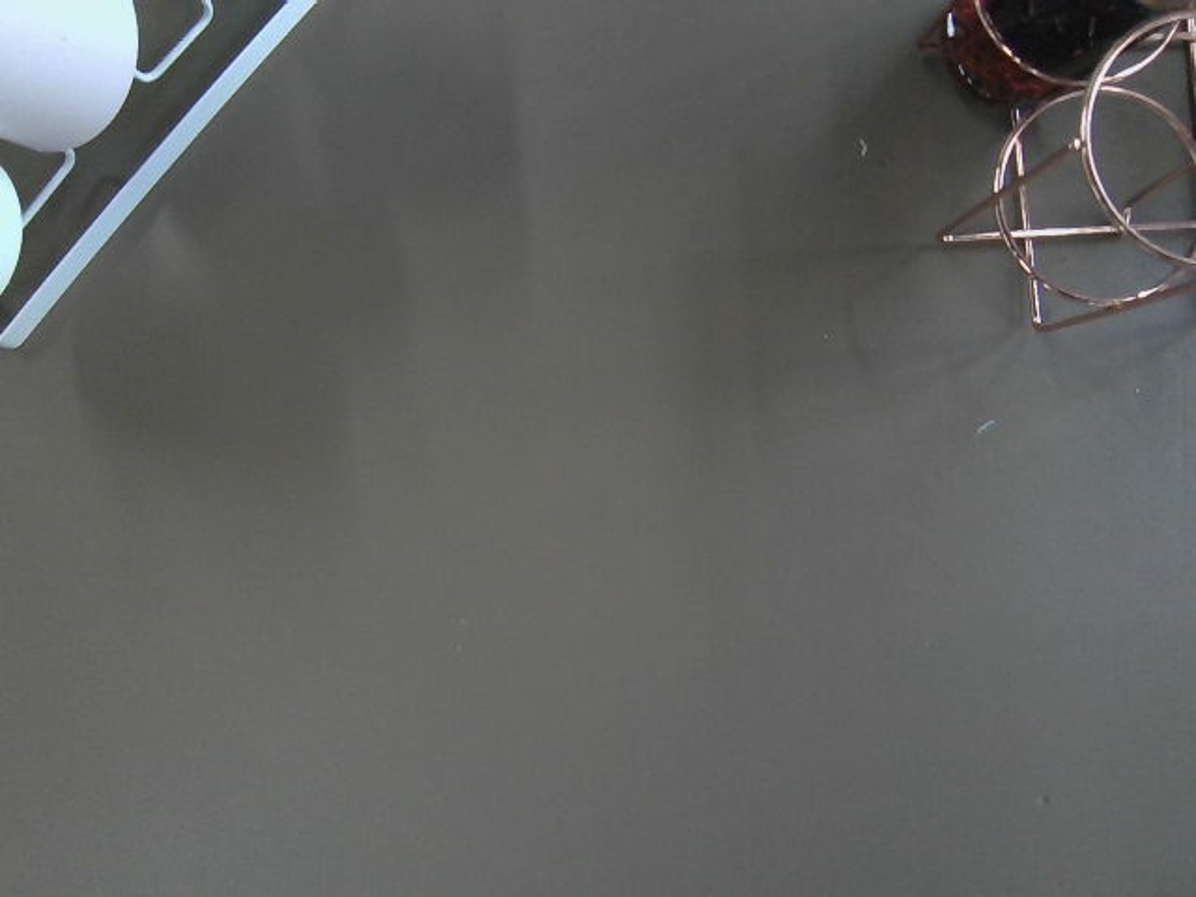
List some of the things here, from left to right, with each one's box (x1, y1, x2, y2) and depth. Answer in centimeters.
white cup: [0, 0, 138, 151]; 28.3 cm
white cup: [0, 168, 22, 292]; 29.9 cm
white metal rack: [0, 0, 316, 349]; 38.0 cm

